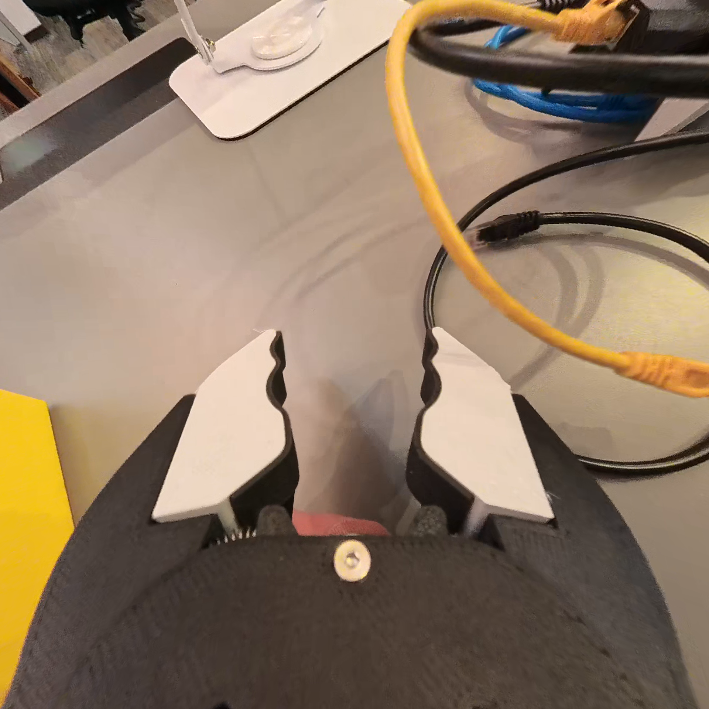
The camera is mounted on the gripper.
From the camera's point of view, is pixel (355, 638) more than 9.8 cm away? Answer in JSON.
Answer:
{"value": false}
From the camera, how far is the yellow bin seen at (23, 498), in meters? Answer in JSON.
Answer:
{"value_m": 0.148}
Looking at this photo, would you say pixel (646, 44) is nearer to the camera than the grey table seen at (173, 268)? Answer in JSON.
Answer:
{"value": true}
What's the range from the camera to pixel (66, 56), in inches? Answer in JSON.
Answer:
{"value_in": 84.2}
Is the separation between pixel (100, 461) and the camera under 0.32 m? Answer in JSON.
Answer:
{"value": true}
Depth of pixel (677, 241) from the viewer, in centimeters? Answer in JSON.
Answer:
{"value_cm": 15.4}
